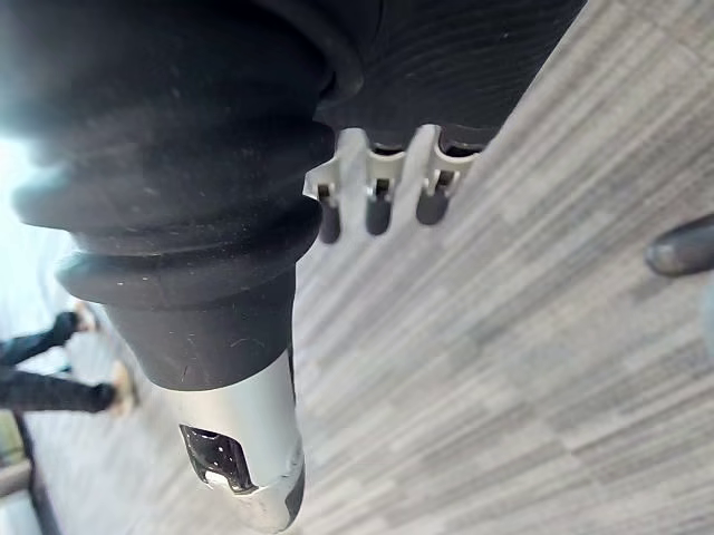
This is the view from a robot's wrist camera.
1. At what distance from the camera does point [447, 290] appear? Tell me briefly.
Maybe 0.61m.
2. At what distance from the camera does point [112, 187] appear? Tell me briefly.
Maybe 0.05m.
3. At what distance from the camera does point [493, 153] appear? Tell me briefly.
Maybe 0.54m.
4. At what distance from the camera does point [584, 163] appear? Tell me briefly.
Maybe 0.47m.
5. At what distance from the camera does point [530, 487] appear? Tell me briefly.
Maybe 0.57m.
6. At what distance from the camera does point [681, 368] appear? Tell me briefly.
Maybe 0.44m.
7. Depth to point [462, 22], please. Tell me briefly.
Estimated at 0.07m.
